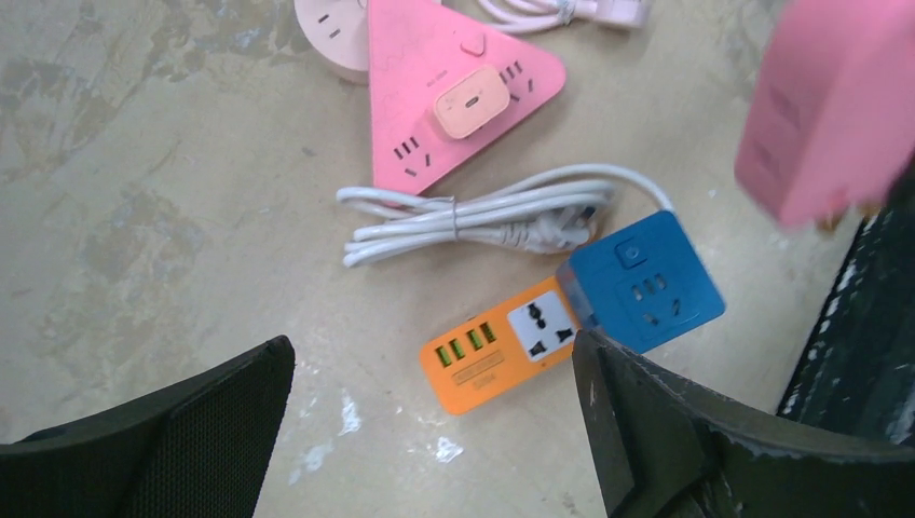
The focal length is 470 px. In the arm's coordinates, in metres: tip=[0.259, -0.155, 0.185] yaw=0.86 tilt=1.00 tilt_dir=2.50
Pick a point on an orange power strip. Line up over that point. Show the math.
Orange power strip: pixel (516, 339)
Going straight down, the gripper lands at: (472, 338)
Offset right in the picture ≈ 0.026 m
Offset up in the picture ≈ 0.000 m
Picture right, in the arm's axes = (cos(yaw), sin(yaw)) = (cos(0.86), sin(0.86)) = (0.652, 0.758)
Picture up, in the arm's axes = (-sin(yaw), cos(yaw)) = (-0.758, 0.652)
Move = offset right × picture right + offset up × picture up = 0.026 × (0.652, 0.758) + 0.000 × (-0.758, 0.652) = (0.017, 0.020) m
Target = tip + move = (0.259, -0.155) + (0.017, 0.020) = (0.276, -0.135) m
Length of the move = √(0.017² + 0.020²) = 0.026 m
Lined up already (within 0.02 m)? 0.026 ≥ 0.02, so no
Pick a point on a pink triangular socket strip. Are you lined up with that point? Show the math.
Pink triangular socket strip: pixel (433, 45)
Going straight down, the gripper lands at: (472, 338)
Offset right in the picture ≈ -0.024 m
Offset up in the picture ≈ 0.180 m
Picture right, in the arm's axes = (cos(yaw), sin(yaw)) = (cos(0.86), sin(0.86)) = (0.652, 0.758)
Picture up, in the arm's axes = (-sin(yaw), cos(yaw)) = (-0.758, 0.652)
Move = offset right × picture right + offset up × picture up = -0.024 × (0.652, 0.758) + 0.180 × (-0.758, 0.652) = (-0.152, 0.099) m
Target = tip + move = (0.259, -0.155) + (-0.152, 0.099) = (0.107, -0.056) m
Length of the move = √((-0.152)² + 0.099²) = 0.181 m
Lined up (within 0.02 m)? 0.181 ≥ 0.02, so no
